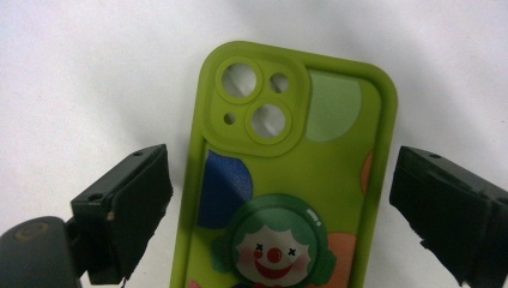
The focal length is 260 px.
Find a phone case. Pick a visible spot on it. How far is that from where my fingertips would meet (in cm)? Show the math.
Where the fingertips would meet: pixel (274, 163), depth: about 11.2 cm
Phone case: pixel (295, 111), depth: about 9.7 cm
Forward = object depth - fingertip depth = 9.7 - 11.2 = -1.5 cm
Right of the fingertips: about 0.7 cm
Down from the fingertips: about -2.0 cm
Total distance = sqrt(forward^2 + right^2 + down^2) = sqrt((-1.5)^2 + 0.7^2 + (-2.0)^2) = 2.6 cm
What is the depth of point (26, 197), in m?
0.11
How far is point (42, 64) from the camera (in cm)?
10.5
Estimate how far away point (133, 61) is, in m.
0.11
